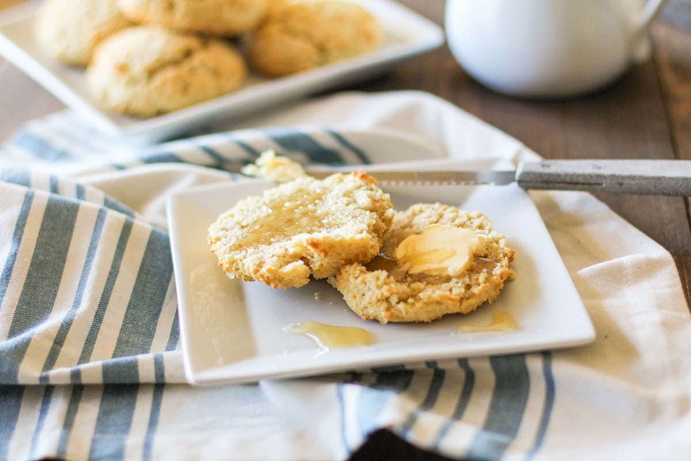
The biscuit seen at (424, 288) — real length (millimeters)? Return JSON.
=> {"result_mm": 69}
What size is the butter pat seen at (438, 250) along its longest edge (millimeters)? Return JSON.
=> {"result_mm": 35}
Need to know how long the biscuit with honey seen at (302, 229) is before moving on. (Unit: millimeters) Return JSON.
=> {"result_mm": 78}
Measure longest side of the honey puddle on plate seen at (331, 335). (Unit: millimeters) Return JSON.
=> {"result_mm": 35}
